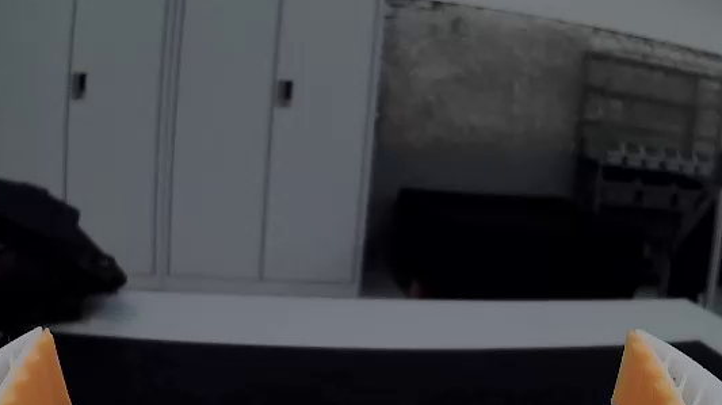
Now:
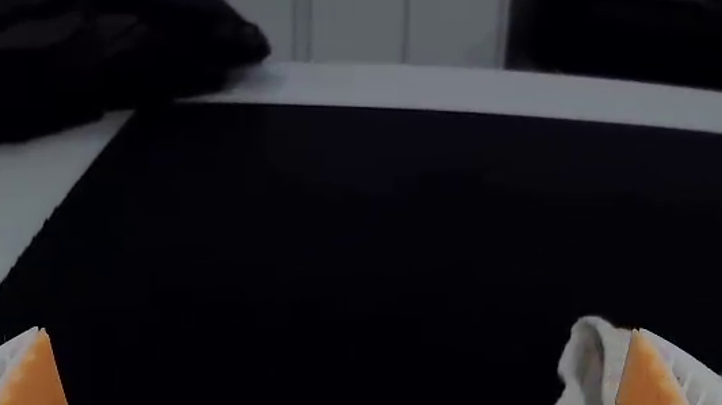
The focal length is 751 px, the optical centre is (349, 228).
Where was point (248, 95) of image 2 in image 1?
[106, 327]
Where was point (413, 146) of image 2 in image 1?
[259, 385]
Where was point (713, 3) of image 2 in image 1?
[577, 195]
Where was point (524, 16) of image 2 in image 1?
[382, 226]
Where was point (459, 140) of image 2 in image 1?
[304, 377]
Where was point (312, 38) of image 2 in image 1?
[171, 252]
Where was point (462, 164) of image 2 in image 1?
[306, 402]
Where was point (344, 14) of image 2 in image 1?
[203, 228]
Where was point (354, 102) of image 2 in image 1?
[204, 337]
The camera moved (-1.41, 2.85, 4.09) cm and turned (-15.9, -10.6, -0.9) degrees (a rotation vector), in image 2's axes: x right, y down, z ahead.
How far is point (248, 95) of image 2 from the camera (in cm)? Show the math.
Same point in image 1: (106, 327)
Lens distortion: too large to triangulate
Estimated depth ≈ 93.5 cm
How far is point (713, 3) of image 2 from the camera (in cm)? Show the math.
Same point in image 1: (577, 195)
Lens distortion: too large to triangulate
Estimated depth ≈ 378.5 cm
